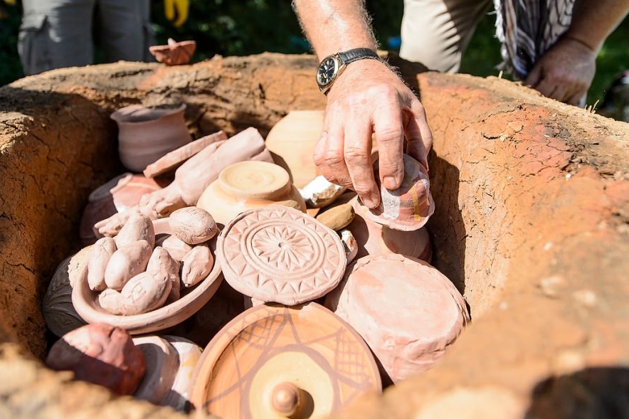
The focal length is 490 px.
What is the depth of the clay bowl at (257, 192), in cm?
61.0
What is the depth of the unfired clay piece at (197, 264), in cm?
52.0
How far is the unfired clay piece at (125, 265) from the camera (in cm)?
49.6
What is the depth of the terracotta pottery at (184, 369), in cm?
46.3
